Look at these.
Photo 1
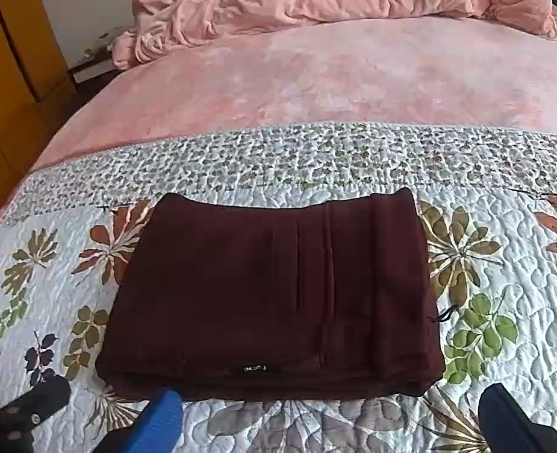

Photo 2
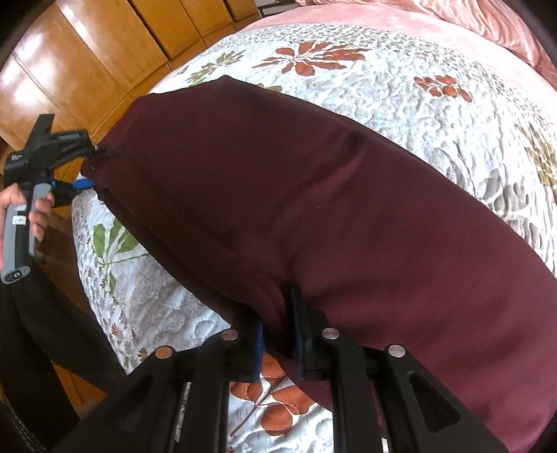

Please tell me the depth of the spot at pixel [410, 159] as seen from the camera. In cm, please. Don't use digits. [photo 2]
thirteen centimetres
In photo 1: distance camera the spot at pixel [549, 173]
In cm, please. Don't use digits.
forty centimetres
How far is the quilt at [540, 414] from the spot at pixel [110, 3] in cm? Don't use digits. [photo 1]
two hundred forty-four centimetres
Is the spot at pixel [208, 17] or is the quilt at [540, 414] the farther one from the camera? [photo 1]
the spot at pixel [208, 17]
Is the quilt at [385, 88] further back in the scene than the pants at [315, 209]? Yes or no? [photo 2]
yes
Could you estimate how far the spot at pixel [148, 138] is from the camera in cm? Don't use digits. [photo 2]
twenty-two centimetres
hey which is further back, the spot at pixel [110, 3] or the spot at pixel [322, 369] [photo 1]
the spot at pixel [110, 3]
